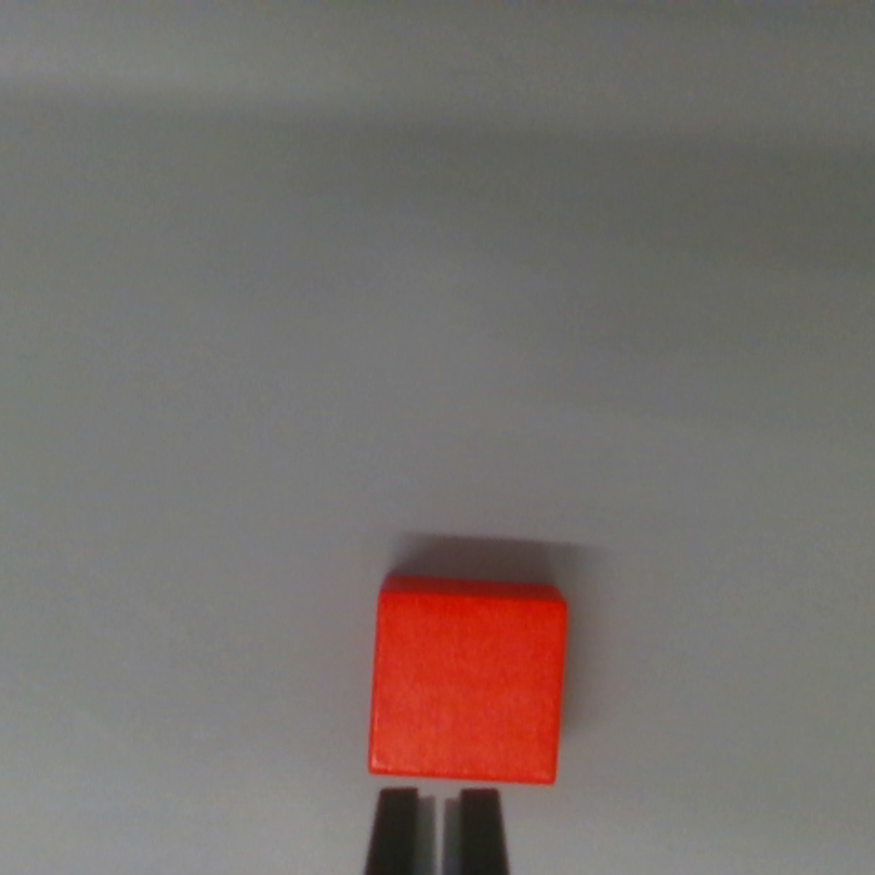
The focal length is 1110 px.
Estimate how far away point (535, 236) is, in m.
0.271
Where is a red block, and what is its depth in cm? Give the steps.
Position in the image: (469, 651)
Opposite edges: (462, 778), (474, 582)
Apparent size = sqrt((474 - 462)^2 + (778 - 582)^2) = 196 px
Real size: about 4.5 cm
Distance = focal length * real size / apparent size = 1110 * 4.5 / 196 = 25.5 cm
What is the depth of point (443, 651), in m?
0.258
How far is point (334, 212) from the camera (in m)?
0.270
